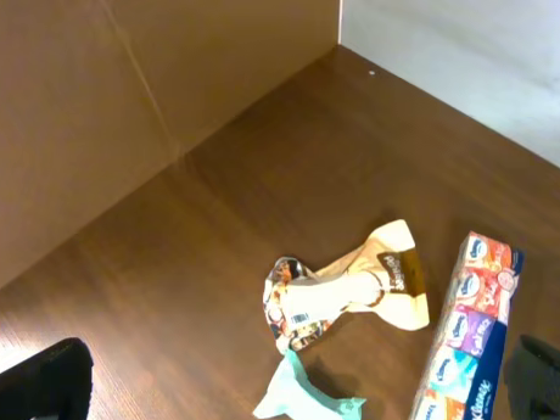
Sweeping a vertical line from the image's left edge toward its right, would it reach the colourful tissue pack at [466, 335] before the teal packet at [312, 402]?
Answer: no
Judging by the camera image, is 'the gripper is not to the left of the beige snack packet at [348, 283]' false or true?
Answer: false
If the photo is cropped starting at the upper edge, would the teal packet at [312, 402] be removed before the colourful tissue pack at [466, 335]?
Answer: no
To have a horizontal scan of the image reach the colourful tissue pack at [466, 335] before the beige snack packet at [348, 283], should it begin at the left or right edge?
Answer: right
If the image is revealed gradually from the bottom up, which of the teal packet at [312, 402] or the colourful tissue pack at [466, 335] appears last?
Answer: the colourful tissue pack
